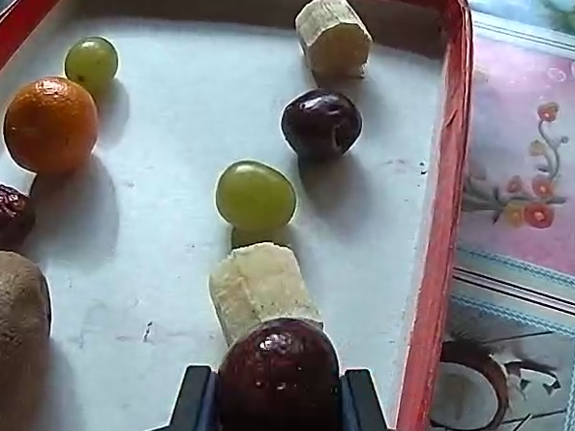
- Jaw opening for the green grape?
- It's about 2.6 centimetres across.
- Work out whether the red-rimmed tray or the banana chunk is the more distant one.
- The red-rimmed tray is farther.
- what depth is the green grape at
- Depth: 18.9 centimetres.
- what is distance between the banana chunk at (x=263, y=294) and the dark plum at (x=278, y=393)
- Around 5.3 centimetres, point to point.
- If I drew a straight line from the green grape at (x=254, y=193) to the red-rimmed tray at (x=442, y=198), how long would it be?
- Estimated: 6.0 centimetres.
